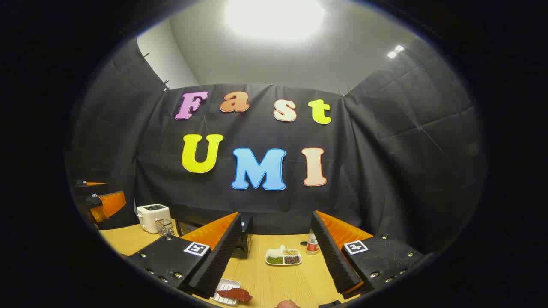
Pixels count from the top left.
[request] camera to pixel [216, 111] distance pls
[reply] about 99cm
[request] Find which of pixel [304, 93] and pixel [346, 162] lies farther from the camera.
[reply] pixel [304, 93]
[request] How much distance separates the camera from pixel [355, 169]?
[reply] about 100cm
